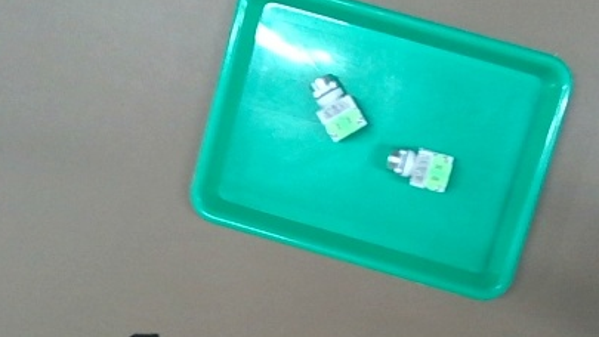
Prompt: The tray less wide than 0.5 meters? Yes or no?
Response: yes

